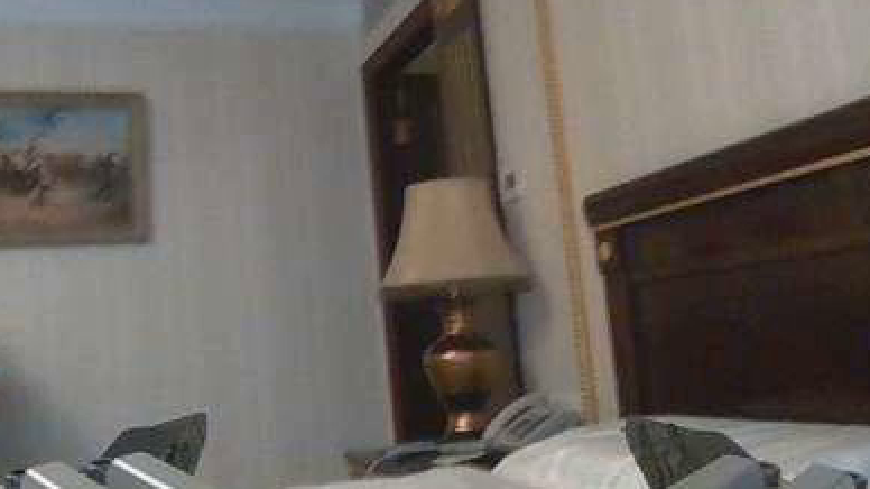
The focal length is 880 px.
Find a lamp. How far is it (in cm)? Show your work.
Position in the image: (456, 256)
Edges: (412, 184), (497, 380)
Apparent size = √((497 − 412)² + (380 − 184)²) = 214 px
Actual size ≈ 59.9 cm
Distance = focal length × actual size / apparent size = 880 × 59.9 / 214 = 246.3 cm
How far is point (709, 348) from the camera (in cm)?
176.2
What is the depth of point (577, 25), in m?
2.261
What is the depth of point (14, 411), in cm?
326.9
